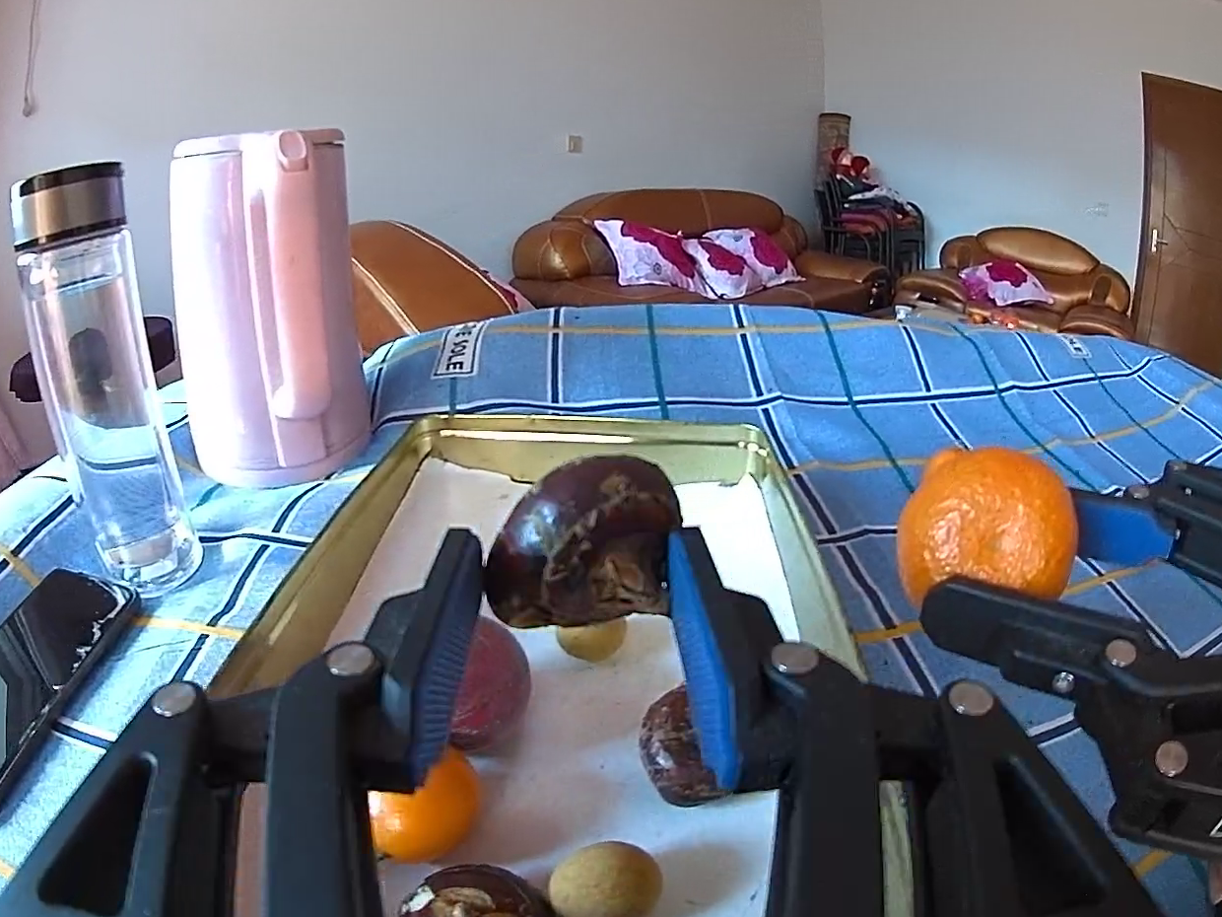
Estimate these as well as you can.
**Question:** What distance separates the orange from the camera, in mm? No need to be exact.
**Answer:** 109 mm

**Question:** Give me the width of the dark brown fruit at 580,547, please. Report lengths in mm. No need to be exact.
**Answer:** 36 mm

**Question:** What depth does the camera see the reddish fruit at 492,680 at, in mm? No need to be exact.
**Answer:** 163 mm

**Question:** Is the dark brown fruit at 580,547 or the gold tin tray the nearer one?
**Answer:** The dark brown fruit

